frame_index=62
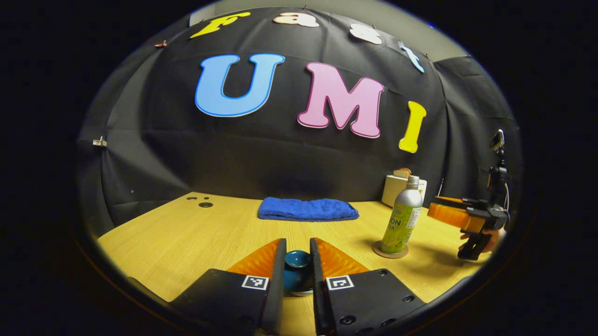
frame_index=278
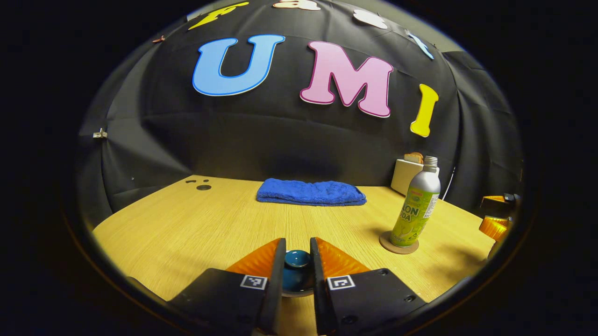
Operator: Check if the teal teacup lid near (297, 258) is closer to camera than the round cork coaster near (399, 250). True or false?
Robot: true
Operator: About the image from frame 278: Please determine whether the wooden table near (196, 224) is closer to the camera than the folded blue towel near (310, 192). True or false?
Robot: true
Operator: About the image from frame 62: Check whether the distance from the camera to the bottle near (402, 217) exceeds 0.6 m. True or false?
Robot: false
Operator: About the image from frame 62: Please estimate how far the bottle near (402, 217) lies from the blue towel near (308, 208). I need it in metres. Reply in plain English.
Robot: 0.303 m or so.
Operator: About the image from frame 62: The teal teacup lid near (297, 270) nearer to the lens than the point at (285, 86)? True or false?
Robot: true
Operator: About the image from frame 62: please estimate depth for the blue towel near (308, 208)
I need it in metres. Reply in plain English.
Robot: 0.474 m or so.
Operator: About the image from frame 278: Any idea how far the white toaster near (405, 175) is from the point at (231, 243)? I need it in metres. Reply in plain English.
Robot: It comes to 0.672 m.
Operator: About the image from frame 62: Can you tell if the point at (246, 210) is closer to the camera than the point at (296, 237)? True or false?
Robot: false
